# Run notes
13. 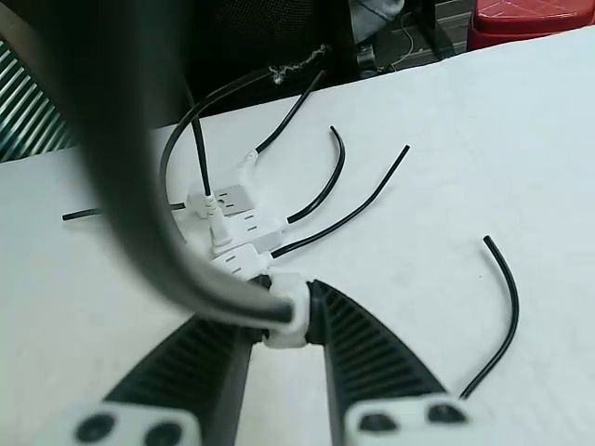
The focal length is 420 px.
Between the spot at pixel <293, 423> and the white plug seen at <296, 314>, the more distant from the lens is the spot at pixel <293, 423>.
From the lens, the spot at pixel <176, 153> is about 41.5 cm away.
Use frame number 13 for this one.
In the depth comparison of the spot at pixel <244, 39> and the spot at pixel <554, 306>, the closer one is the spot at pixel <554, 306>.
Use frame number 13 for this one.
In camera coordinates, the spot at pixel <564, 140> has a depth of 30.0 cm.
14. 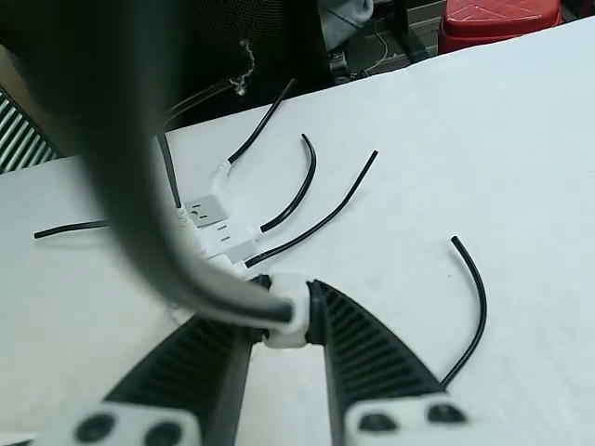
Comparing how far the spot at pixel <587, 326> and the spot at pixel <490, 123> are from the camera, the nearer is the spot at pixel <587, 326>.
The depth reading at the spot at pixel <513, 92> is 34.3 cm.
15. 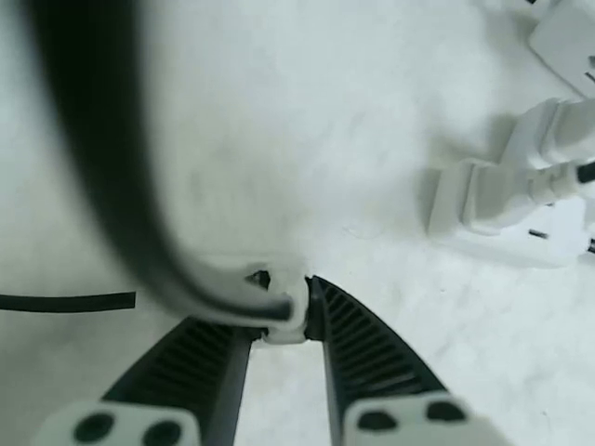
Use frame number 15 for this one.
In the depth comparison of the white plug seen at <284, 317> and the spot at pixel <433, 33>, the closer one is the white plug seen at <284, 317>.
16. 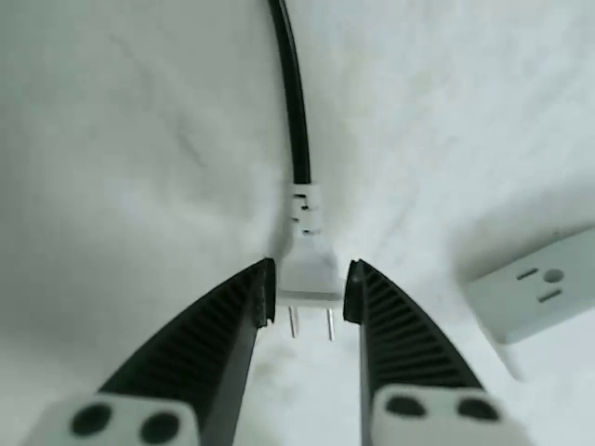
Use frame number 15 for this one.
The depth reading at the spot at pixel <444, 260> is 16.1 cm.
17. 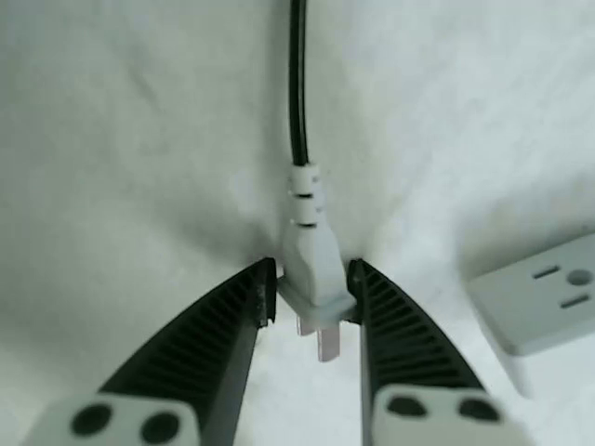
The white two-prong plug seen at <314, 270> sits 11.0 cm from the camera.
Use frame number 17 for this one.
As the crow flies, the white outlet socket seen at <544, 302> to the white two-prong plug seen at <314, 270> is 5.6 cm.
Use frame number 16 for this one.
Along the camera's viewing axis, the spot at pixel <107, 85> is 11.9 cm out.
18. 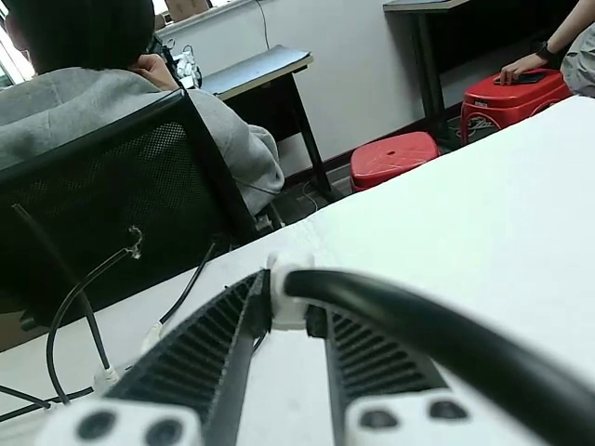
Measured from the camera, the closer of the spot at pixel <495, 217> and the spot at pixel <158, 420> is the spot at pixel <158, 420>.
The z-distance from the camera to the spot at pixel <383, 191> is 48.3 cm.
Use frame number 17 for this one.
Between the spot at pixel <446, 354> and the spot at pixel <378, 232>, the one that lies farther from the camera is the spot at pixel <378, 232>.
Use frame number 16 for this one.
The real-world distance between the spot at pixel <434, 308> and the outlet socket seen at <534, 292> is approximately 3.4 cm.
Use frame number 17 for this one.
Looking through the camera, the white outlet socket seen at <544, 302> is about 10.2 cm away.
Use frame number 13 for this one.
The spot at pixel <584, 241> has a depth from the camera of 24.9 cm.
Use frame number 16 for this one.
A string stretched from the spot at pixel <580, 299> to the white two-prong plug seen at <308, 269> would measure 7.4 cm.
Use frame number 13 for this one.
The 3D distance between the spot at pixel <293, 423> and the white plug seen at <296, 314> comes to 13.9 cm.
